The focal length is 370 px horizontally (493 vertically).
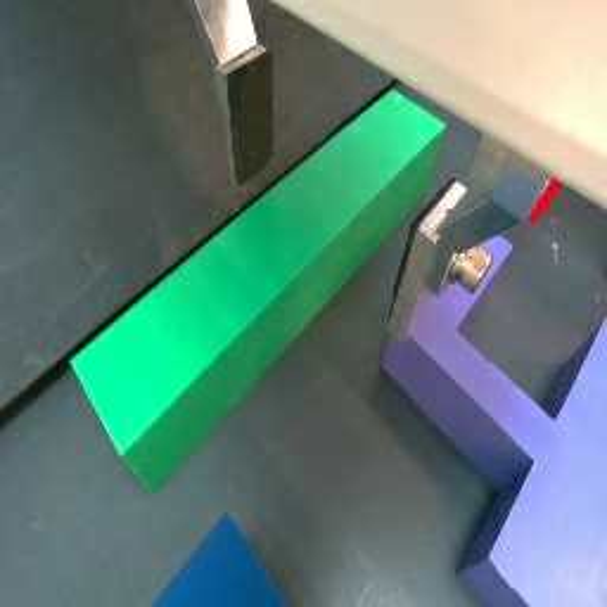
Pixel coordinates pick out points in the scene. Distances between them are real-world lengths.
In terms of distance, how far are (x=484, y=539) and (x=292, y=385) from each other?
0.088 metres

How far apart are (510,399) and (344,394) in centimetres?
6.7

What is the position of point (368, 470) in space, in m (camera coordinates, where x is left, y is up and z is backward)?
(-0.030, -0.052, -0.156)

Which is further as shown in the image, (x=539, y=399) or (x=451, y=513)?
(x=539, y=399)

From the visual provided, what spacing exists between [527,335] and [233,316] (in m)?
0.149

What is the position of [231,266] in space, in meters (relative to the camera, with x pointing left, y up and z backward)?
(0.027, 0.012, -0.156)

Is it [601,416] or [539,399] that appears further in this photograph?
[539,399]

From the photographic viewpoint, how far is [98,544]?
141mm

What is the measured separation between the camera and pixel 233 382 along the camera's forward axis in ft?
0.513

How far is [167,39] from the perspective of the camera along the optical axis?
0.609 feet

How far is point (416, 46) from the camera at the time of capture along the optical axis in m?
0.062

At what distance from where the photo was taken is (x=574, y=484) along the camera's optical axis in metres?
0.125

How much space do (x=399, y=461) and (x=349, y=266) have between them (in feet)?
0.250

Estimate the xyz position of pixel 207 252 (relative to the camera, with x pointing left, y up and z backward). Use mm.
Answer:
(38, 17, -159)

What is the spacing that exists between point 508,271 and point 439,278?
11.5cm

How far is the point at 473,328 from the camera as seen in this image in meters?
0.189

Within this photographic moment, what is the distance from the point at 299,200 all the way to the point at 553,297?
144mm

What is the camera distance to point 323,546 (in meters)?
0.143

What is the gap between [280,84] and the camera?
8.78 inches

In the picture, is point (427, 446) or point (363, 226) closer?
point (427, 446)

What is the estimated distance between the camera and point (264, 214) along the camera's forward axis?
0.557ft
